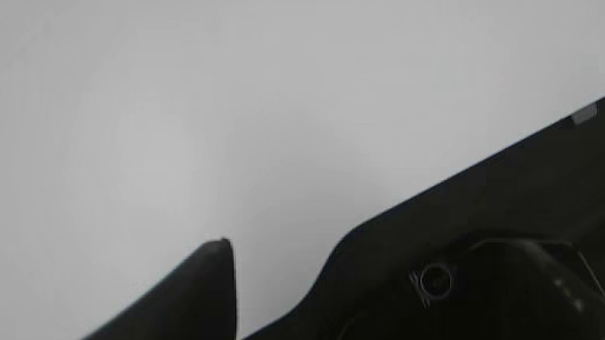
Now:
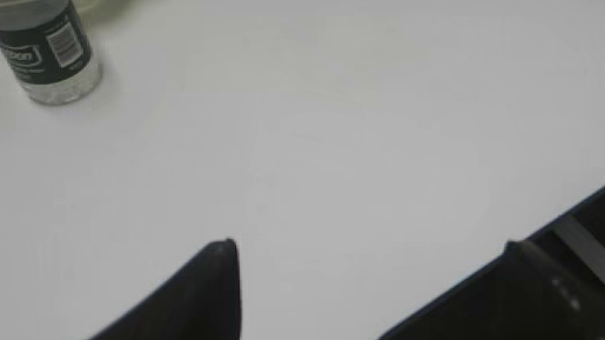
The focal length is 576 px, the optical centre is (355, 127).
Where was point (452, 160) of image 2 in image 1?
[457, 49]
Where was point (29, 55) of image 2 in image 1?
out of view
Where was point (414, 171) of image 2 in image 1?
[412, 57]
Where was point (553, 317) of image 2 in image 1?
on the gripper
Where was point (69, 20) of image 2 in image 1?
out of view
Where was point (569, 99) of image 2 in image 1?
out of view
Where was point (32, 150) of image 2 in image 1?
out of view
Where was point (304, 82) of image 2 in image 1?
out of view
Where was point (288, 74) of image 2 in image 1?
out of view
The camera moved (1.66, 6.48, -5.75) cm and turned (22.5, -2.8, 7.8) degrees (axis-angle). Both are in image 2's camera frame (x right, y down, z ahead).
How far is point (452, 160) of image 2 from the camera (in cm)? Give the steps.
In image 1: (457, 49)
Lens distortion: small
Without the rotation = (457, 49) rotated by (-22.5, 2.8, -7.8) degrees = (493, 263)
Disparity in y = 263 - 160 = 103 px
Pixels from centre = 263 - 127 = 136 px
Depth = (focal length * move down - pixels from centre * move ahead) / disparity = (576 * 6.48 - 136 * (-5.75)) / 103 = (3732.48 - (-782)) / 103 = 4514.48 / 103 = 43.8 cm
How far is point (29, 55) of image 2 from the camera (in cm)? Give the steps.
In image 1: out of view, so can't triangulate
Depth ≈ 41.4 cm
